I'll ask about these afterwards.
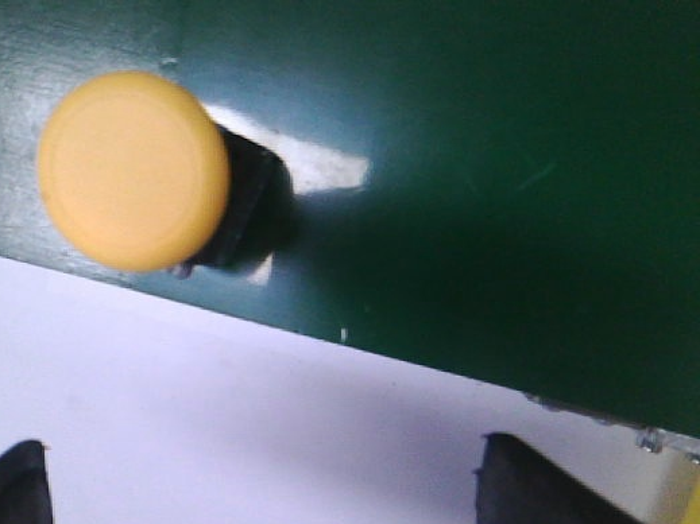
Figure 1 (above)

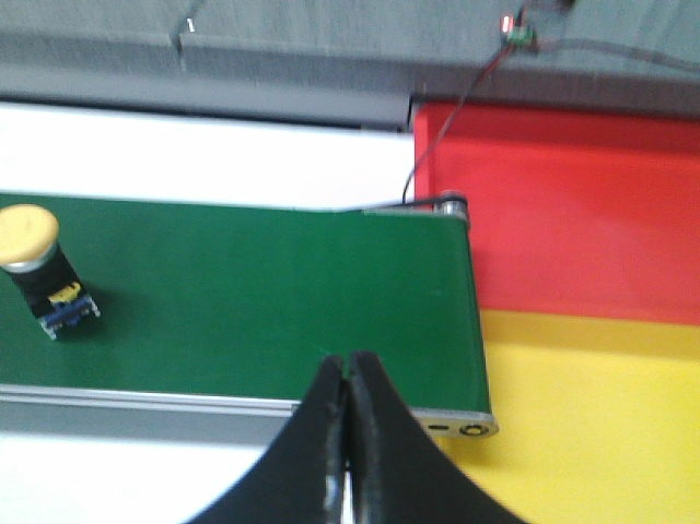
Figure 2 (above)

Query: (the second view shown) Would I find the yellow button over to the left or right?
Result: Left
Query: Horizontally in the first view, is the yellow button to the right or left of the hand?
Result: Left
